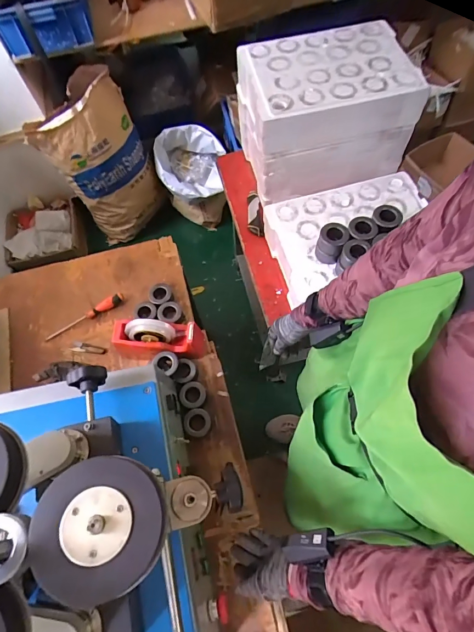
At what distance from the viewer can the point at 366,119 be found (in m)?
0.830

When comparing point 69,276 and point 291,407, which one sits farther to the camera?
point 291,407

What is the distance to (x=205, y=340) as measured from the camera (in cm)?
90.3

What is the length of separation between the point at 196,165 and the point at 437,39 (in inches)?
49.94

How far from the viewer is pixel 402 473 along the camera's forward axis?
32.0cm

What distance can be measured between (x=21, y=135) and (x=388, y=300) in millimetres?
1614

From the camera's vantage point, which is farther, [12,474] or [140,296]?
[140,296]

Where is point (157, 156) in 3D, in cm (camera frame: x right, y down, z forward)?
(-35.3, -70.6, 159.0)

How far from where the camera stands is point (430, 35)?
1.722m

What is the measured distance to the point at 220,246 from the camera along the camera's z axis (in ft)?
5.807

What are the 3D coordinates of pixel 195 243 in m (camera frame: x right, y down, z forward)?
(-0.208, -0.360, 1.780)

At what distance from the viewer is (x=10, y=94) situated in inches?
52.26

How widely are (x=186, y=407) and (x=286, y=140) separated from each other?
2.136 feet

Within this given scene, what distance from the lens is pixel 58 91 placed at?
4.468ft

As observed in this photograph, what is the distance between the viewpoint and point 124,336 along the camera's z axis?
0.842 m

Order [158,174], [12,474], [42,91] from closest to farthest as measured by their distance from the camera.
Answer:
[12,474] < [42,91] < [158,174]

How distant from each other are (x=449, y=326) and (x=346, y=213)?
0.643 metres

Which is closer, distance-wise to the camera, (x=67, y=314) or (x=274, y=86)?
(x=274, y=86)

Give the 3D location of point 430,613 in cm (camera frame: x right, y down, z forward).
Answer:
(18.6, 28.5, 34.5)

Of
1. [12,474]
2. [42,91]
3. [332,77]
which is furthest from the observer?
[42,91]

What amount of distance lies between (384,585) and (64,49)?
1.663 meters

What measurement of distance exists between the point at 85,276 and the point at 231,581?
2.657 ft

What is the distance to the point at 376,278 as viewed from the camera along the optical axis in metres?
0.490
